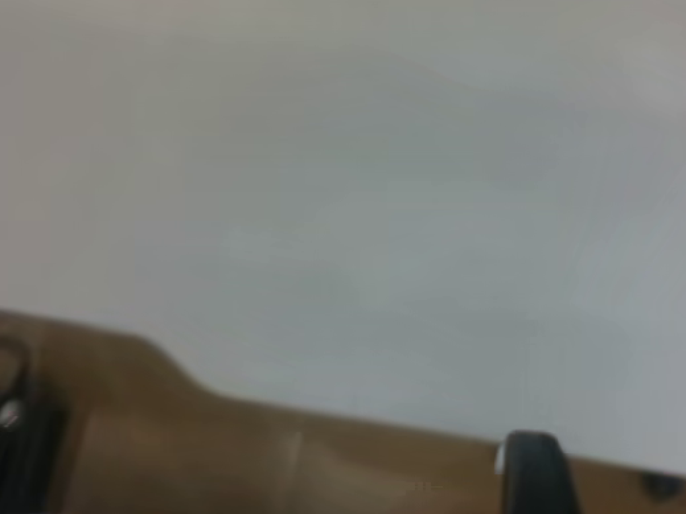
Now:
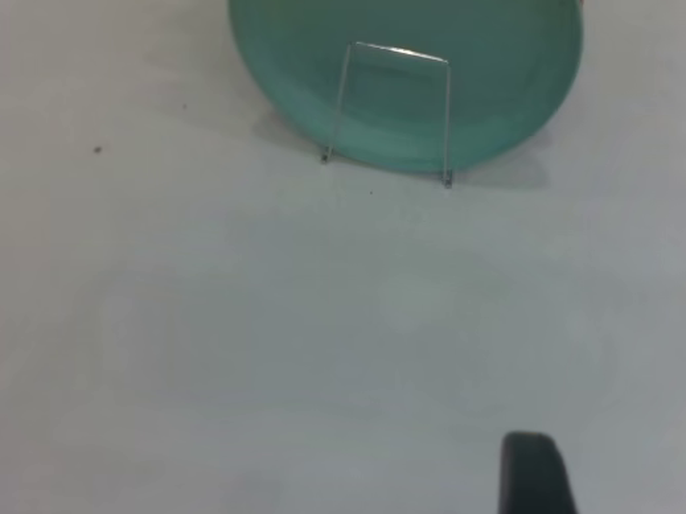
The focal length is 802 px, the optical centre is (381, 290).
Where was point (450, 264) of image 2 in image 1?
[519, 31]
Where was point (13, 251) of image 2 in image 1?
[42, 36]
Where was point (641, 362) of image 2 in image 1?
out of view
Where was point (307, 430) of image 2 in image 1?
[366, 225]
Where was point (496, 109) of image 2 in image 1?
out of view
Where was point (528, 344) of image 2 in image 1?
[604, 122]
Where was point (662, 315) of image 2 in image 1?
out of view
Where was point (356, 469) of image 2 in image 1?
[417, 265]
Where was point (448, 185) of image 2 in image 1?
out of view
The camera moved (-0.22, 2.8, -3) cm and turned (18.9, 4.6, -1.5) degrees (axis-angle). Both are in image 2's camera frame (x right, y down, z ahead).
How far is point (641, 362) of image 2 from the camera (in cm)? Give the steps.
Match in image 1: out of view, so can't triangulate
Depth by eye ≈ 48.1 cm
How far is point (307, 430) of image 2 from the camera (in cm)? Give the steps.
Match in image 1: (366, 225)
Lens distortion: small
Without the rotation = (366, 225) rotated by (-18.9, -4.6, 1.5) degrees = (298, 493)
Parallax in y = 493 - 430 = 63 px
Pixels from centre = 493 - 290 = 203 px
Depth = (focal length × move down - pixels from centre × move ahead) / parallax = (802 × 2.8 - 203 × (-3)) / 63 = (2245.6 - (-609)) / 63 = 2854.6 / 63 = 45.3 cm
